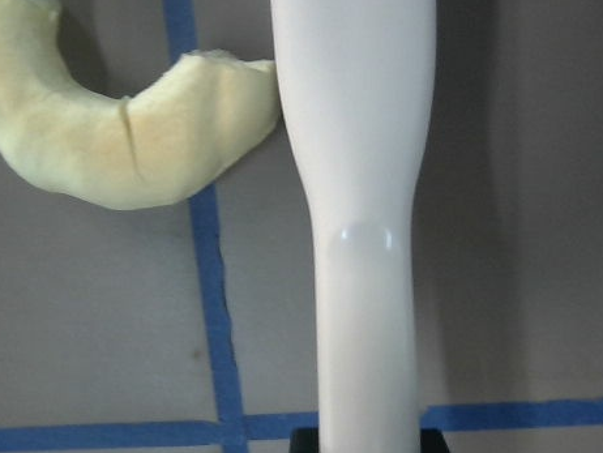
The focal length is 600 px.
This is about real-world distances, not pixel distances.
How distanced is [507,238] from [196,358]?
116 mm

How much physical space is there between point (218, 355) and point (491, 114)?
12.4 centimetres

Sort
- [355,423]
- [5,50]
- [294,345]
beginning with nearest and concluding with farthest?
[355,423] < [5,50] < [294,345]

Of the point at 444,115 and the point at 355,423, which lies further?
the point at 444,115

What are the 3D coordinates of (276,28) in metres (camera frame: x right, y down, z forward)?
(-0.006, -0.051, 0.158)

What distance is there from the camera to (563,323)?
0.197m

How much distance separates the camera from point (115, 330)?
0.220m

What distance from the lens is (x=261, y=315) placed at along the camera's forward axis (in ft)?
0.694

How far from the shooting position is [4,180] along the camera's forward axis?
0.218 m

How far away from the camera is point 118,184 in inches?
7.35

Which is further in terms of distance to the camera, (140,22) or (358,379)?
(140,22)

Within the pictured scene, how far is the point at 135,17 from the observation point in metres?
0.204

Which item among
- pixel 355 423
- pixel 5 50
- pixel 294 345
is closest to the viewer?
pixel 355 423

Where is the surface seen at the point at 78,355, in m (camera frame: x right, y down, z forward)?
(-0.081, 0.047, 0.223)

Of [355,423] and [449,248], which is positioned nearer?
[355,423]

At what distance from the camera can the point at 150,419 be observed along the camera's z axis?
0.223m

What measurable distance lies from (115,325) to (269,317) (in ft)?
0.186

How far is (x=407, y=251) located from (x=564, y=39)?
9.2 centimetres

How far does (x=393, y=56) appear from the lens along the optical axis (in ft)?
0.489

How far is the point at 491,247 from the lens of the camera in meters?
0.197

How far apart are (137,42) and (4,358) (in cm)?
12.6

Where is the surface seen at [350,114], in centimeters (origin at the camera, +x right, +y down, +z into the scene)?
(1.2, -2.7, 14.8)
